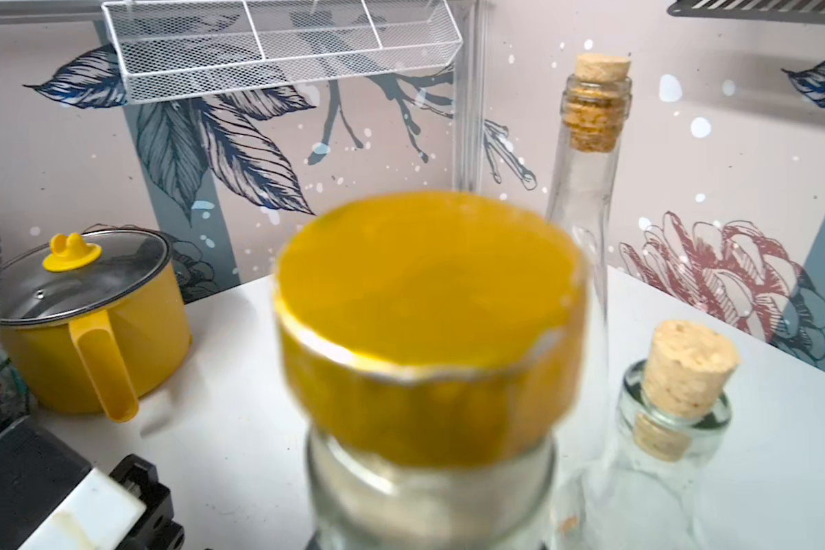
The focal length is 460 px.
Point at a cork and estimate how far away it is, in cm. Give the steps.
Pixel: (691, 365)
Endpoints: (664, 411), (706, 328)
Span in the image = √((706 − 664)² + (411 − 328)²) = 93 px
True span ≈ 2.6 cm
Depth = focal length × true span ÷ span in the image = 460 × 2.6 ÷ 93 = 12.9 cm
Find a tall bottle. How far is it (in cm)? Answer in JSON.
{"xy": [595, 100], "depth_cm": 19.5}
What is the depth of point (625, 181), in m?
0.677
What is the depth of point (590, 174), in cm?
21.0
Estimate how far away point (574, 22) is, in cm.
66.8
